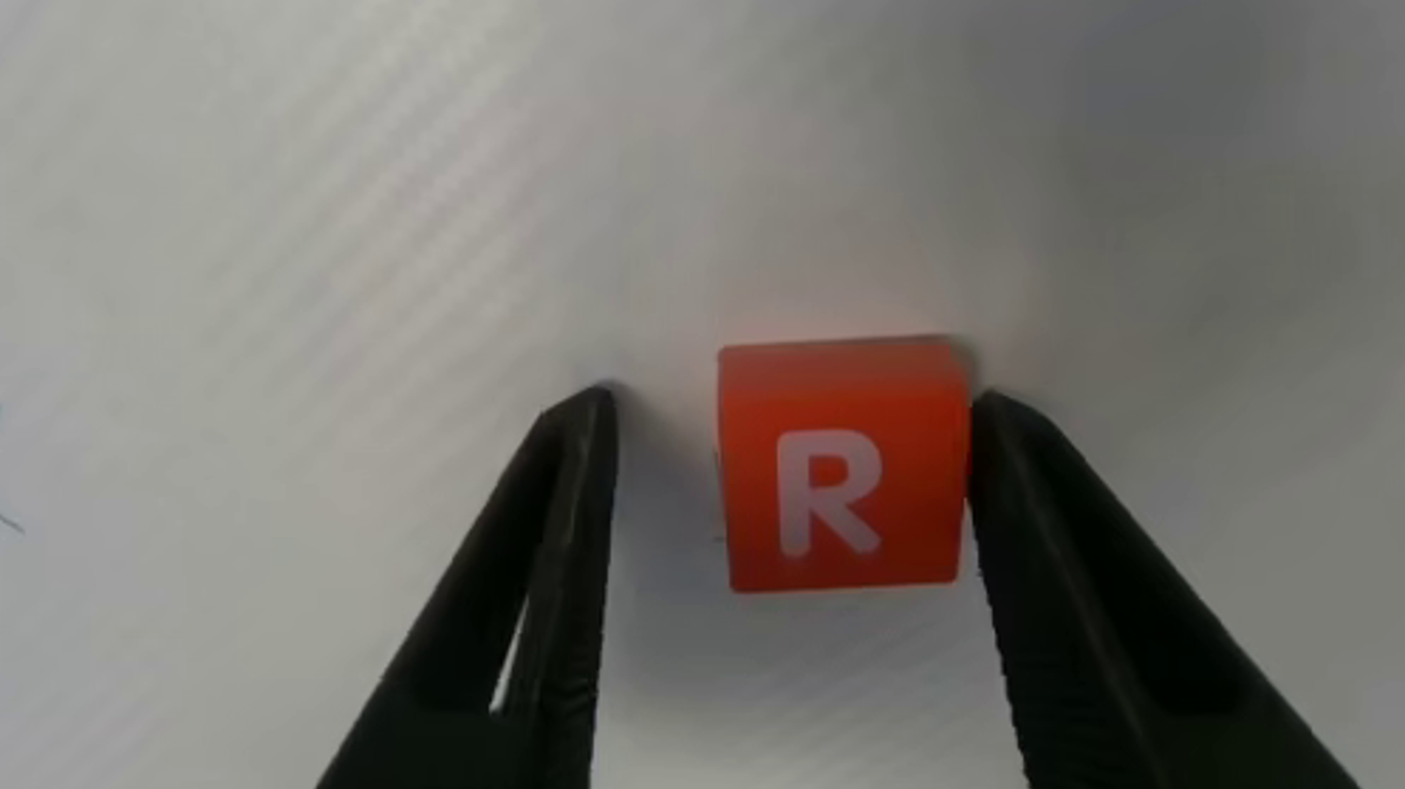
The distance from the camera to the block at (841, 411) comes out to 10.6 centimetres.
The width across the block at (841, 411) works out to 2.9 centimetres.
